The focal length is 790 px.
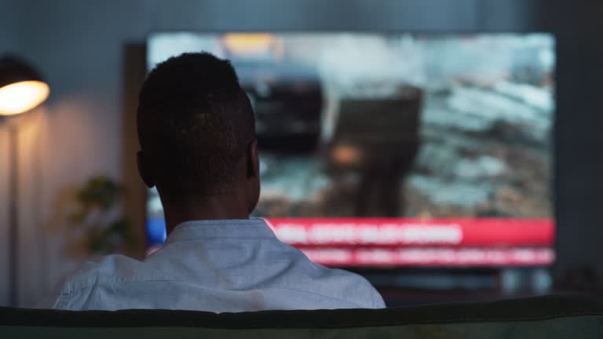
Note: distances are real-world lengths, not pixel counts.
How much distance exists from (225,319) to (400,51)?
340 centimetres

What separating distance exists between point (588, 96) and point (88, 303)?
3797 millimetres

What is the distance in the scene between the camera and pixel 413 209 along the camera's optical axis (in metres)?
3.98

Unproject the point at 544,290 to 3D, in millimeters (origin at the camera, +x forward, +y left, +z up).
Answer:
(4039, -1236, -617)

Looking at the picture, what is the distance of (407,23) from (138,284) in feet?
11.5

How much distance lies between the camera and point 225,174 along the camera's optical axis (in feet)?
3.77

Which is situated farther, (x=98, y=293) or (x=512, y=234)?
(x=512, y=234)

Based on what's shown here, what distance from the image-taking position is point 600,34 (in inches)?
170

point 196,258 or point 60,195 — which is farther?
point 60,195

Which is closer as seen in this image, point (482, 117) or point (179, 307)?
point (179, 307)

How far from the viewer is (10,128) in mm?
4273

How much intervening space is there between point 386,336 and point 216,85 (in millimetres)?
580

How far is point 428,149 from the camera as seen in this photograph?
3961 mm

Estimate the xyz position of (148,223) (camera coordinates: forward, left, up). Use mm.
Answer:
(3977, 765, -269)

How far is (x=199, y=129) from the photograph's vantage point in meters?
1.14

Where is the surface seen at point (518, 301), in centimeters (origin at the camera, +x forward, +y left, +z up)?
(70, -19, -12)

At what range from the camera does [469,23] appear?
14.1ft

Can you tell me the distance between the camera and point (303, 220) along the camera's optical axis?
13.1 feet

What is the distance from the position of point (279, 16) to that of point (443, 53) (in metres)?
0.92

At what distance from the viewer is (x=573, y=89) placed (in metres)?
4.27

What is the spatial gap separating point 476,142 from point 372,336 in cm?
340
